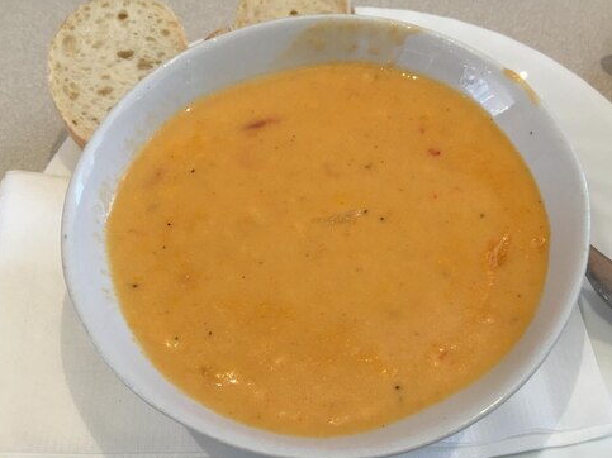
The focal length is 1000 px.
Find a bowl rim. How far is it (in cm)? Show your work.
Location: (304, 451)
Edge pixels: (69, 189), (559, 333)
Size in pixels = sqrt((559 - 69)**2 + (333 - 189)**2) = 511 px
Physical size ~ 14.2 cm
Distance from the camera = focal length * physical size / size in pixels = 1000 * 14.2 / 511 = 27.8 cm
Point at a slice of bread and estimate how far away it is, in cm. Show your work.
Location: (108, 55)
Edge pixels: (58, 110), (157, 0)
Size in pixels = sqrt((157 - 58)**2 + (110 - 0)**2) = 148 px
Physical size ~ 5.8 cm
Distance from the camera = focal length * physical size / size in pixels = 1000 * 5.8 / 148 = 39.2 cm
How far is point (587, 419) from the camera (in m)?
0.31
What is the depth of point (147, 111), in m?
0.33
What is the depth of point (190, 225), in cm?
31.8
